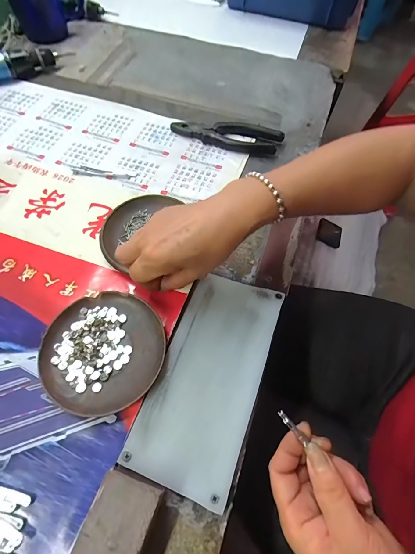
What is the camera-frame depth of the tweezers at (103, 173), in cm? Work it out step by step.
Opposite edges: (71, 169), (135, 177)
Actual size across the line of sight ≈ 9.0 cm
Size in pixels = √((135 − 71)² + (177 − 169)²) = 64 px
Focal length ≈ 300 px
Distance = focal length × actual size / size in pixels = 300 × 9.0 / 64 = 42.2 cm
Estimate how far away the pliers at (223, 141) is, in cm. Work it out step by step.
Opposite edges: (170, 123), (278, 144)
Actual size across the line of sight ≈ 16.3 cm
Size in pixels = √((278 − 170)² + (144 − 123)²) = 110 px
Distance = focal length × actual size / size in pixels = 300 × 16.3 / 110 = 44.5 cm
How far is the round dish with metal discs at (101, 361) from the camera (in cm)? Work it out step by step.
Opposite edges: (37, 356), (165, 356)
Actual size across the line of sight ≈ 12.5 cm
Size in pixels = 165 − 37 = 128 px
Distance = focal length × actual size / size in pixels = 300 × 12.5 / 128 = 29.3 cm
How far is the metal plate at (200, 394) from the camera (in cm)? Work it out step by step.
Opposite edges: (229, 279), (170, 489)
Actual size across the line of sight ≈ 20.9 cm
Size in pixels = √((229 − 170)² + (489 − 279)²) = 218 px
Distance = focal length × actual size / size in pixels = 300 × 20.9 / 218 = 28.8 cm
